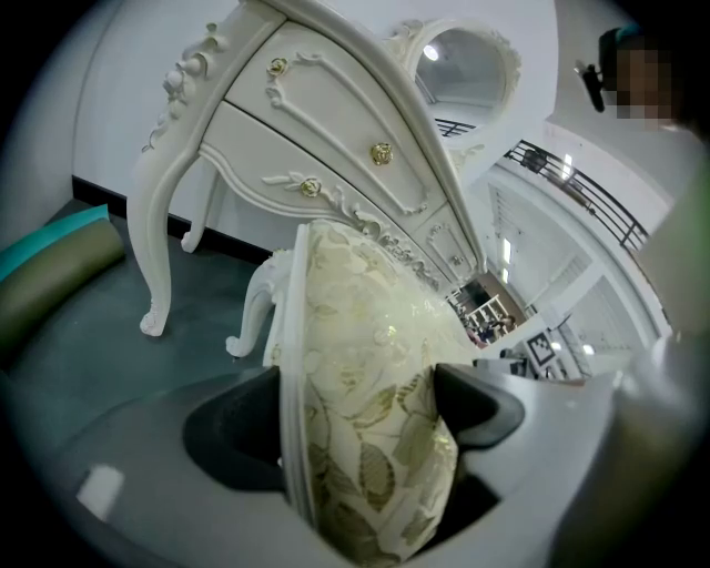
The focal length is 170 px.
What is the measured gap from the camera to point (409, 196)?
283mm

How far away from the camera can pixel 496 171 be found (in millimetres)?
2095

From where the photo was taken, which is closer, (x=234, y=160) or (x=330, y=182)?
(x=234, y=160)

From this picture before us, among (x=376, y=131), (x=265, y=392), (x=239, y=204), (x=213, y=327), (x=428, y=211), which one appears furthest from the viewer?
(x=239, y=204)

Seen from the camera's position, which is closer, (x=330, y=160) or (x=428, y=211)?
(x=330, y=160)

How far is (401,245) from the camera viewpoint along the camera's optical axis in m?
0.37

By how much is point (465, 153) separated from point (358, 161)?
2.444 feet

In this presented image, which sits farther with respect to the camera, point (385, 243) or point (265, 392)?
point (385, 243)

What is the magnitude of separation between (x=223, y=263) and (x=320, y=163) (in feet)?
2.30

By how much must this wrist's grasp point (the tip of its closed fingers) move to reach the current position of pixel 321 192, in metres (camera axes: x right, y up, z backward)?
(-0.062, 0.182, -0.104)

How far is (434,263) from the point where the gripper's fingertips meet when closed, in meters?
0.43

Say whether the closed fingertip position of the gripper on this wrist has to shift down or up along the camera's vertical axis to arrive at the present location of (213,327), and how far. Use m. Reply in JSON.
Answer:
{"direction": "down", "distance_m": 0.096}

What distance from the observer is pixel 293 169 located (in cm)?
17.5

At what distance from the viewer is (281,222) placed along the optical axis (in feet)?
2.13

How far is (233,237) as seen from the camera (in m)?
0.62

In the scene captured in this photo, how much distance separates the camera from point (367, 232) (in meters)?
0.31

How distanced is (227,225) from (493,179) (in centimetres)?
366.6

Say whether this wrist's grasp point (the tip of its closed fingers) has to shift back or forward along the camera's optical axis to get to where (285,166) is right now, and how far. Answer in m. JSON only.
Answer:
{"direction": "forward", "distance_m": 0.060}

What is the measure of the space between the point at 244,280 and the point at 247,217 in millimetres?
269

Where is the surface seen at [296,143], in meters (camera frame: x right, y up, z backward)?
(-0.073, 0.163, -0.153)

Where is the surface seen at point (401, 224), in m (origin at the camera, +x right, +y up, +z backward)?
(0.087, 0.124, -0.333)

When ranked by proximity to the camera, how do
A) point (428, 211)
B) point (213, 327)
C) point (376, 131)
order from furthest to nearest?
point (213, 327) → point (428, 211) → point (376, 131)

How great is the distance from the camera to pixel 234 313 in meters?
0.54

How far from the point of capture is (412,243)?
1.264 feet

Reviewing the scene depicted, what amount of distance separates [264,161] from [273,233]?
23.29 inches

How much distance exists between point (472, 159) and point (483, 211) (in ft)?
13.94

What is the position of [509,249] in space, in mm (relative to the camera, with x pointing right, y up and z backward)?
(4167, 970, -3675)
